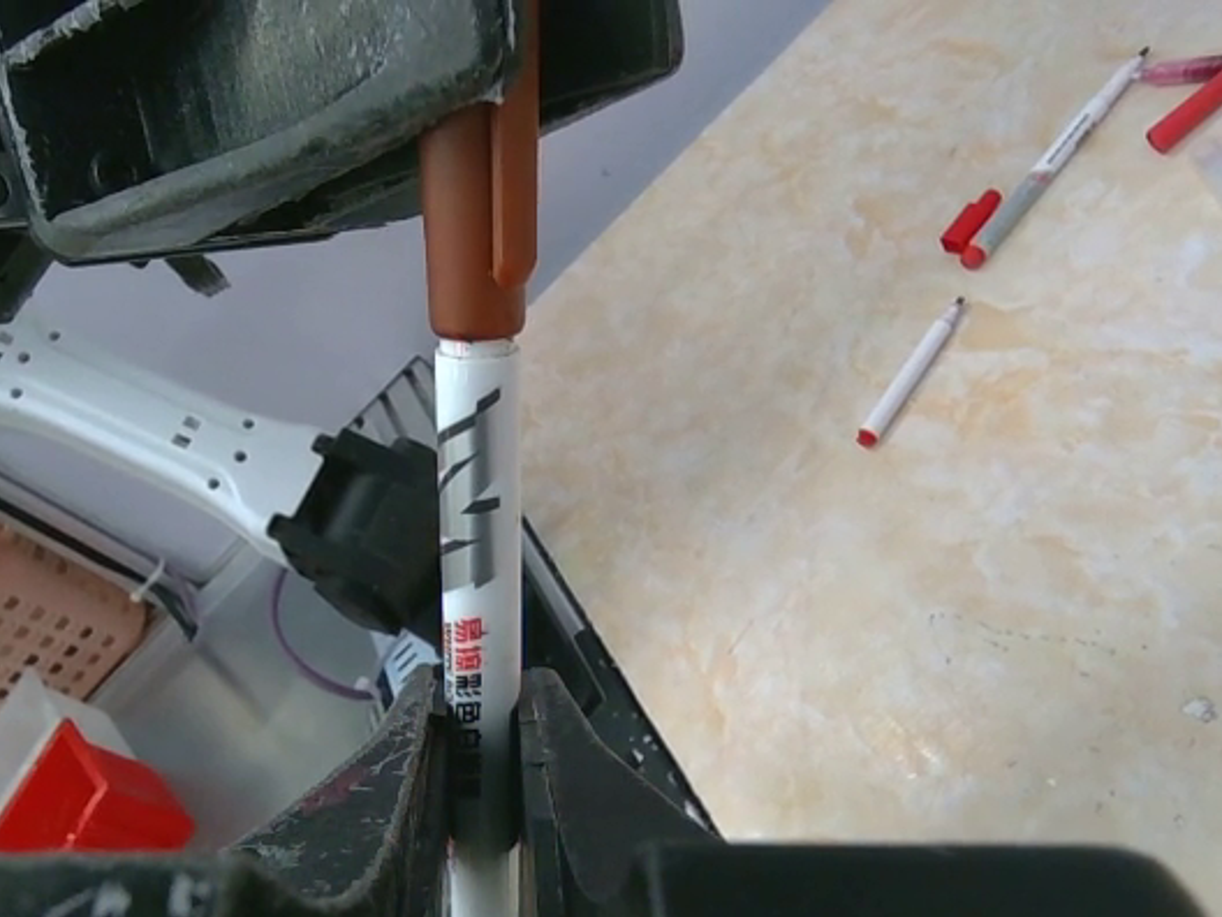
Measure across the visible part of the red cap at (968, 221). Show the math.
True size ~ 3.8 cm
Edges: (946, 250), (994, 190)
Size in the image = sqrt((994 - 946)**2 + (250 - 190)**2) = 77 px
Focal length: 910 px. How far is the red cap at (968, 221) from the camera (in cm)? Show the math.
Distance from the camera = focal length * true size / size in the image = 910 * 3.8 / 77 = 44.9 cm
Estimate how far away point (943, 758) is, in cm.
34.6
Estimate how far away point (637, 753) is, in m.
0.436
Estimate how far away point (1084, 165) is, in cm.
43.4
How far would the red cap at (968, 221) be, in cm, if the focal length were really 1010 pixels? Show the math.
Distance from the camera = focal length * true size / size in the image = 1010 * 3.8 / 77 = 49.8 cm
